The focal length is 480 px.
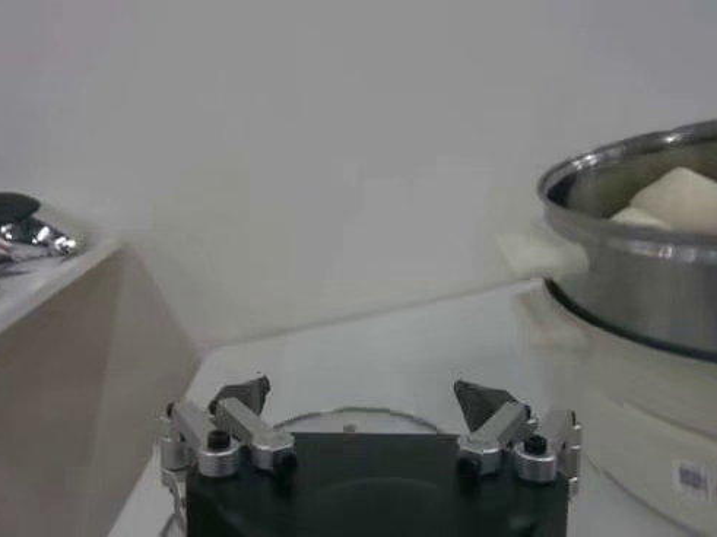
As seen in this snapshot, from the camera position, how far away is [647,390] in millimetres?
302

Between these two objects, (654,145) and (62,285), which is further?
(62,285)

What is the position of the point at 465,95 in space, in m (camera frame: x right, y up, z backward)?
(0.135, 0.219, -0.613)

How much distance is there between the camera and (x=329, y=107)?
2.045ft

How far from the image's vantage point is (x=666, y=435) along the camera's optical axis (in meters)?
0.303

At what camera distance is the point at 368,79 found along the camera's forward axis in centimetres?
60.9

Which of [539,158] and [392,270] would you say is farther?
[392,270]

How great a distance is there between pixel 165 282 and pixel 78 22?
360 millimetres

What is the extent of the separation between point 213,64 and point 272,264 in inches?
10.97

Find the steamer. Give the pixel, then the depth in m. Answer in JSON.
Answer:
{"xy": [694, 276], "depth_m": 0.248}

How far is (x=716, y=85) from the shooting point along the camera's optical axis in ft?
1.951

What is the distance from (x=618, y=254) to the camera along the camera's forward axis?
0.279 m

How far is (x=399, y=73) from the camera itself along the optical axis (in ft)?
1.988

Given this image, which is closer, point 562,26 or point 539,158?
point 562,26

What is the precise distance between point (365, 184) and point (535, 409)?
0.355 m

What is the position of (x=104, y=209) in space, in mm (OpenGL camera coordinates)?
(-367, 85, -679)

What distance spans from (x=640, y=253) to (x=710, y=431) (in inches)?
4.51

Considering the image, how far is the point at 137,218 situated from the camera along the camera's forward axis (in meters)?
0.683
